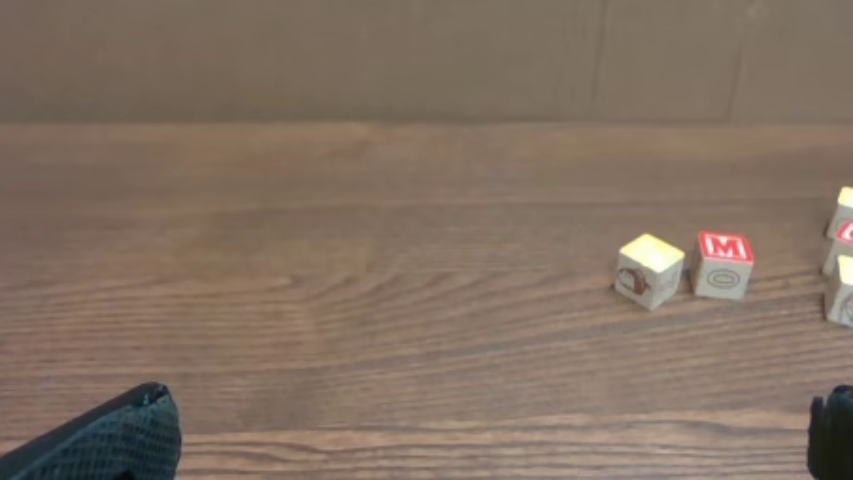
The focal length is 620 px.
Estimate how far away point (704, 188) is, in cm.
51.7
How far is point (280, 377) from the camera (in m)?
0.32
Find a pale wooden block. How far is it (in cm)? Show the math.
Position in the image: (648, 259)
Opposite edges: (619, 257), (678, 286)
Span in pixels = √((678 − 619)² + (286 − 257)²) = 66 px
Actual span ≈ 4.2 cm
Distance from the camera = focal length × actual span / span in pixels = 620 × 4.2 / 66 = 39.5 cm
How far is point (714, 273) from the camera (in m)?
0.38
